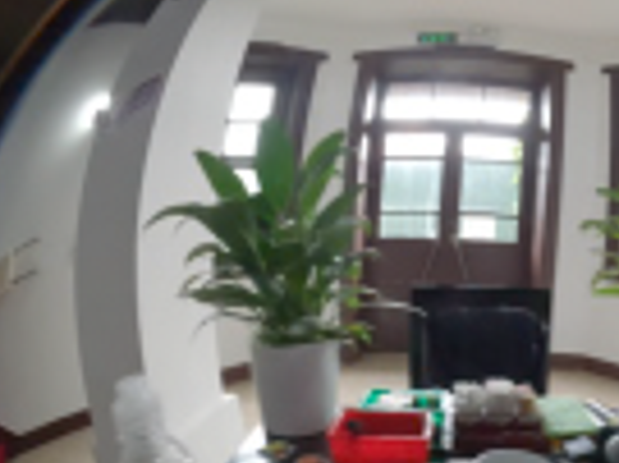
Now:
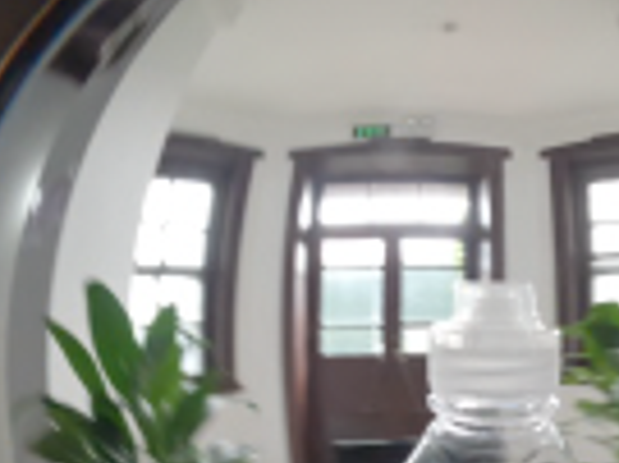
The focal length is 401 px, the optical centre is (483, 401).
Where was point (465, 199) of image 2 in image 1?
[527, 103]
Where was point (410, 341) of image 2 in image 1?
[466, 227]
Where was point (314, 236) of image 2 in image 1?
[377, 129]
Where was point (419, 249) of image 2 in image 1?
[480, 146]
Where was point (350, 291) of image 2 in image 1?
[410, 179]
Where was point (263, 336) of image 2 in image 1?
hidden
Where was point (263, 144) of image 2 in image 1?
[328, 48]
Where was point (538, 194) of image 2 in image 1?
[600, 106]
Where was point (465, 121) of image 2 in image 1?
[530, 34]
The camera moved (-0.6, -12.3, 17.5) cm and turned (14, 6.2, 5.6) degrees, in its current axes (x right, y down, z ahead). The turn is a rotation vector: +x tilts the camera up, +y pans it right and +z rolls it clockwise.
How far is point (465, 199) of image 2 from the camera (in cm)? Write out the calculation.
Same point in image 1: (527, 103)
Lens distortion: too large to triangulate
Estimated depth ≈ 341.2 cm
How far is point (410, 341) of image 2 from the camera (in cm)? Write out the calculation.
Same point in image 1: (466, 227)
Lens distortion: too large to triangulate
Estimated depth ≈ 346.7 cm
